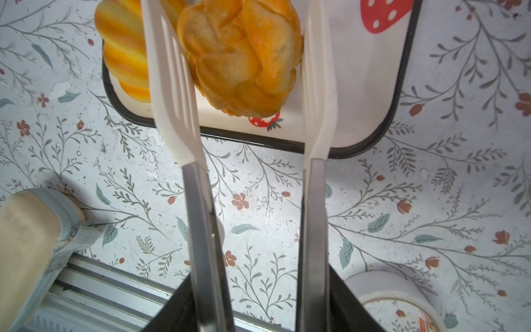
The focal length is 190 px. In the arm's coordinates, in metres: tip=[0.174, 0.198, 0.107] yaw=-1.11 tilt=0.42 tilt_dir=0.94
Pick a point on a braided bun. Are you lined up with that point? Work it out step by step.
Braided bun: pixel (241, 57)
Spot straight below the gripper: (280, 205)
Error right in the picture ~ -0.013 m
Error up in the picture ~ 0.102 m
Picture right, in the arm's axes = (cos(yaw), sin(yaw)) = (cos(-1.11), sin(-1.11)) = (0.445, -0.896)
Picture up, in the arm's axes = (-sin(yaw), cos(yaw)) = (0.896, 0.445)
Move = error right * picture right + error up * picture up = -0.013 * (0.445, -0.896) + 0.102 * (0.896, 0.445) = (0.086, 0.057) m
New position = tip + move = (0.174, 0.198) + (0.086, 0.057) = (0.260, 0.255) m
Distance to move = sqrt(0.086**2 + 0.057**2) = 0.103 m
Lined up (within 0.02 m)? 0.103 >= 0.02, so no
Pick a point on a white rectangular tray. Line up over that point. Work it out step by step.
White rectangular tray: pixel (359, 86)
Spot straight below the gripper: (280, 205)
Error right in the picture ~ 0.068 m
Error up in the picture ~ 0.104 m
Picture right, in the arm's axes = (cos(yaw), sin(yaw)) = (cos(-1.11), sin(-1.11)) = (0.445, -0.896)
Picture up, in the arm's axes = (-sin(yaw), cos(yaw)) = (0.896, 0.445)
Move = error right * picture right + error up * picture up = 0.068 * (0.445, -0.896) + 0.104 * (0.896, 0.445) = (0.123, -0.015) m
New position = tip + move = (0.174, 0.198) + (0.123, -0.015) = (0.297, 0.183) m
Distance to move = sqrt(0.123**2 + (-0.015)**2) = 0.124 m
Lined up to begin with (within 0.02 m)? 0.124 >= 0.02, so no
